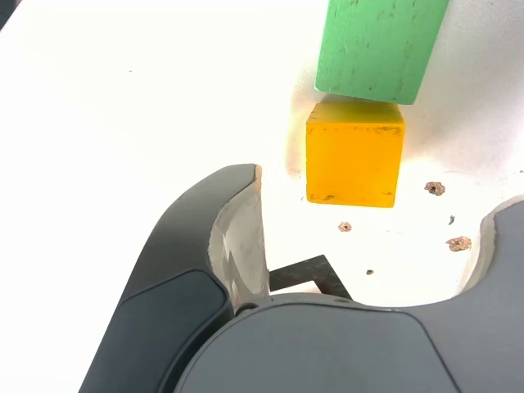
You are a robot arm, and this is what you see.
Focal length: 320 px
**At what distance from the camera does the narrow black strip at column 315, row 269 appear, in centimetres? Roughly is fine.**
23 cm.

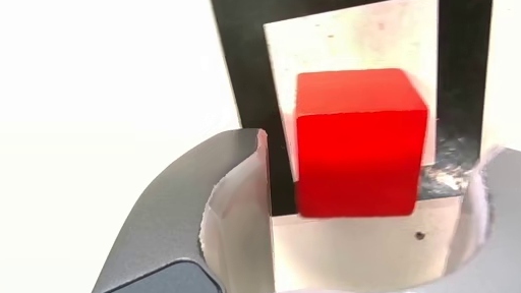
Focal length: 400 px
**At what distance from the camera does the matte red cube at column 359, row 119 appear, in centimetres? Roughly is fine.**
12 cm.

